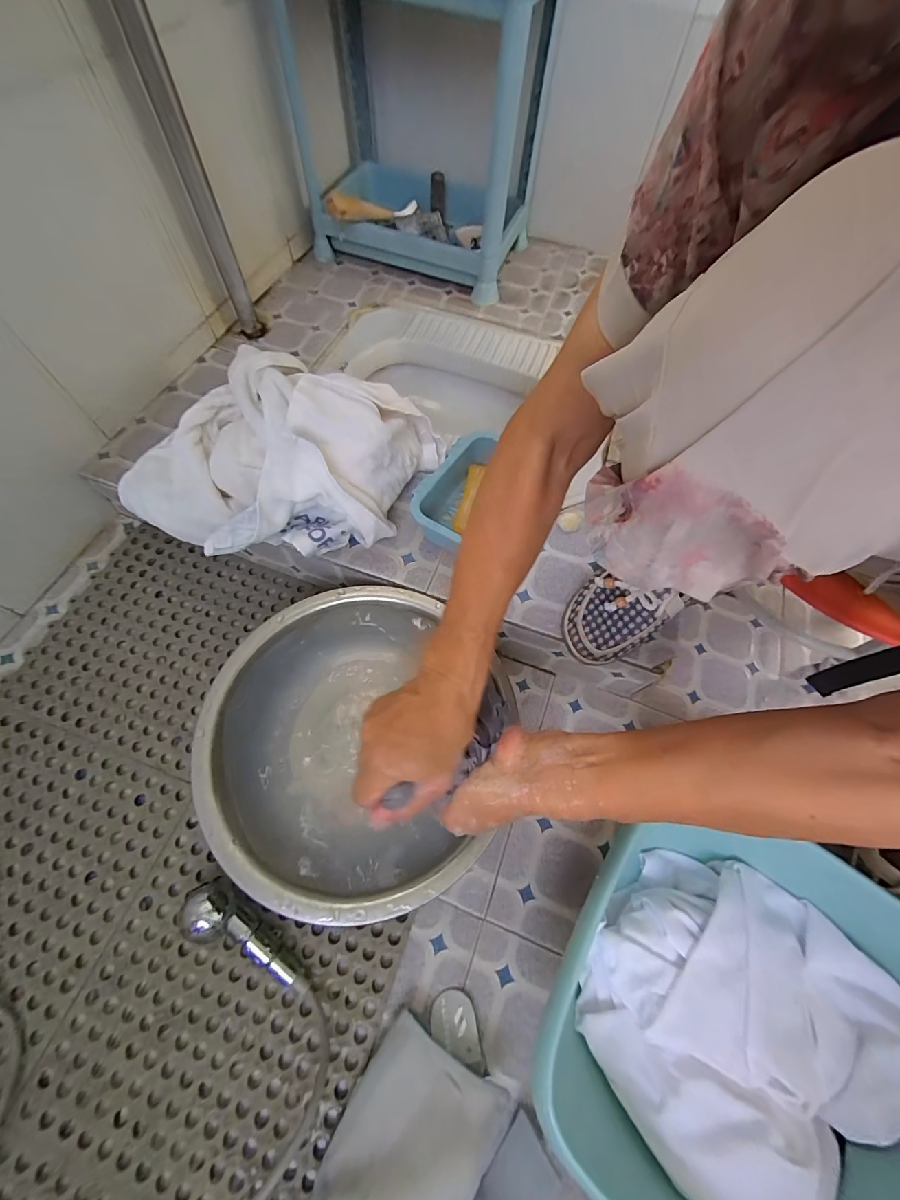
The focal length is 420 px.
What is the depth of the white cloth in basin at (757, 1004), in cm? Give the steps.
Edges: (738, 860), (738, 1199)
Real span ≈ 32.3 cm
Apparent span = 1199 - 860 = 339 px
Distance = focal length · real span / apparent span = 420 · 32.3 / 339 = 40.0 cm
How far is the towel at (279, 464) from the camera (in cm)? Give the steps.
Edges: (137, 460), (443, 458)
Real span ≈ 37.8 cm
Apparent span = √((443 - 137)² + (460 - 458)²) = 306 px
Distance = focal length · real span / apparent span = 420 · 37.8 / 306 = 51.9 cm
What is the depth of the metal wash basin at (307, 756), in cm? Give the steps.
Edges: (339, 588), (339, 927)
Real span ≈ 38.6 cm
Apparent span = 927 - 588 = 339 px
Distance = focal length · real span / apparent span = 420 · 38.6 / 339 = 47.8 cm
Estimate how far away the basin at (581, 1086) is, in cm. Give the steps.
Edges: (680, 826), (680, 1199)
Real span ≈ 34.0 cm
Apparent span = 1199 - 826 = 373 px
Distance = focal length · real span / apparent span = 420 · 34.0 / 373 = 38.3 cm
